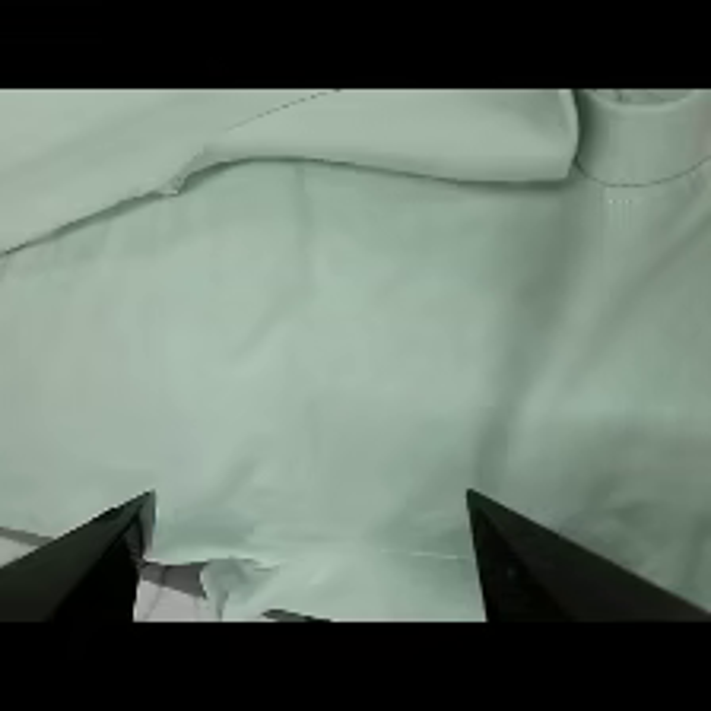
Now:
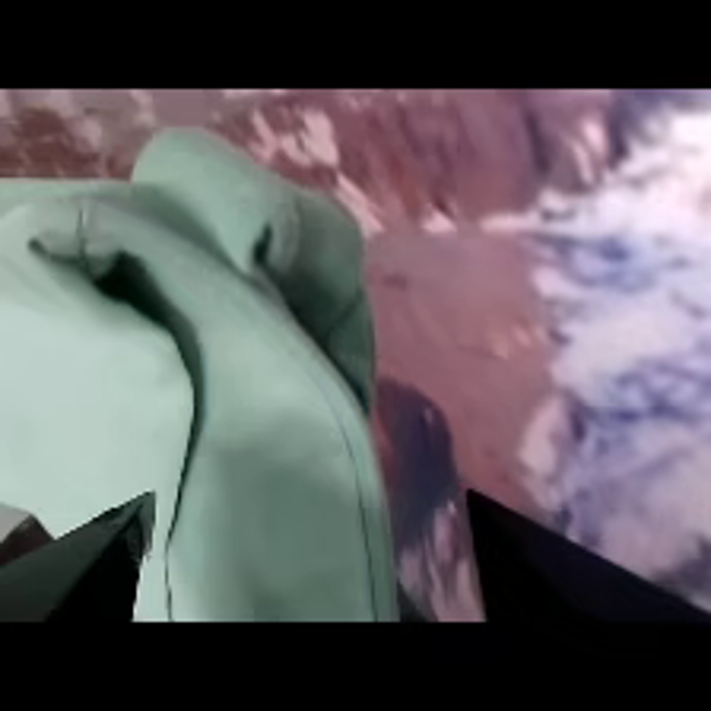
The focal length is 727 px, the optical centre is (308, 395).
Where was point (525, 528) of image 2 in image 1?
on the gripper
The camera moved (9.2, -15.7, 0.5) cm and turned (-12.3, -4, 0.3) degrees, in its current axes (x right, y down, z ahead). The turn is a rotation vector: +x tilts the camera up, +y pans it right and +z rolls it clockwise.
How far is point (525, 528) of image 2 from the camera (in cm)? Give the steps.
Match in image 1: it moves with the camera, so can't triangulate
Estimated depth ≈ 16.8 cm
